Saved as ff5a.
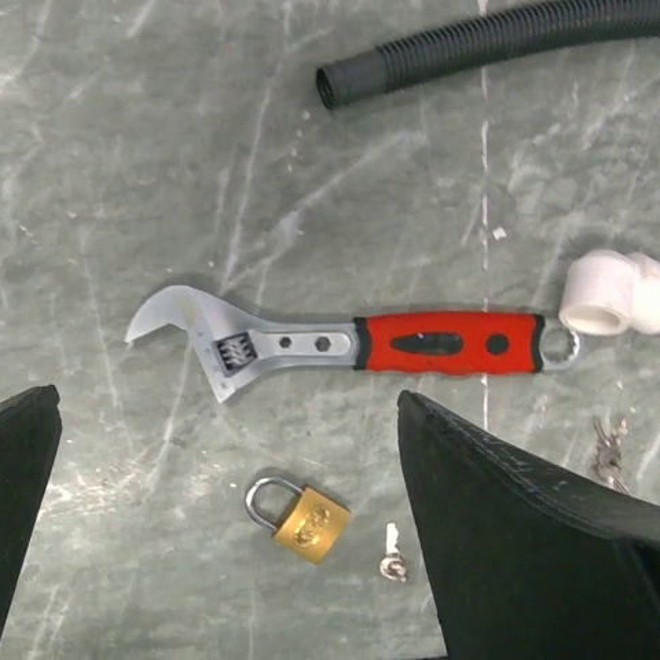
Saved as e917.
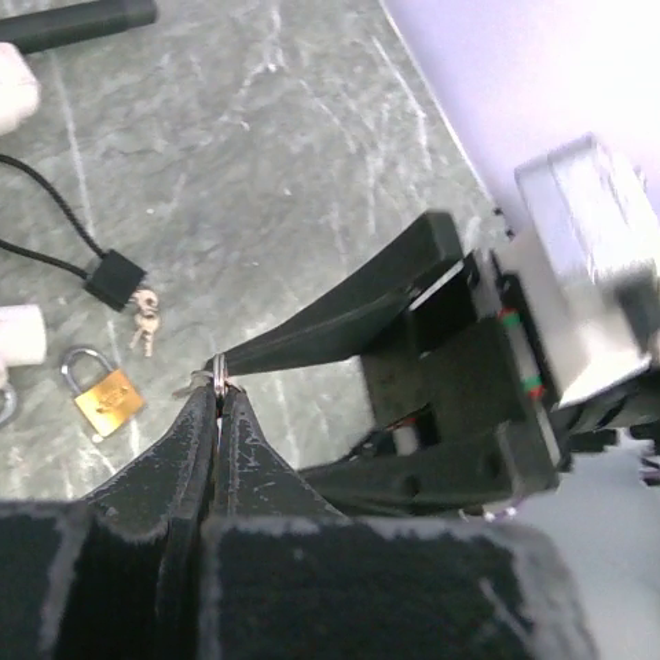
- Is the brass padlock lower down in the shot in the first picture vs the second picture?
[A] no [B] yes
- B
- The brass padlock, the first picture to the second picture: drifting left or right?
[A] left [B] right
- A
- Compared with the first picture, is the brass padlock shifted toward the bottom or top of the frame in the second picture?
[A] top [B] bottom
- A
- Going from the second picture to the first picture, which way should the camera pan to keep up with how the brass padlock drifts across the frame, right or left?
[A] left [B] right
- B
